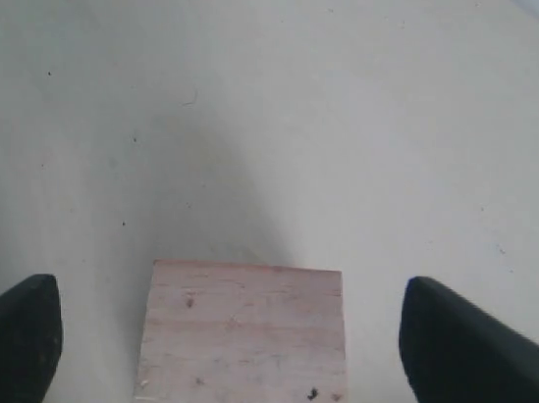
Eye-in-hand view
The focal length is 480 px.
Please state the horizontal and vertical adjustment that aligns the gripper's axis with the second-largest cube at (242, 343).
Move the gripper 0.004 m to the right and 0.023 m down.
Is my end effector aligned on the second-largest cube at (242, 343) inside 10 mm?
No.
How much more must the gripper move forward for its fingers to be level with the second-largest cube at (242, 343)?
Close to 0.013 m.
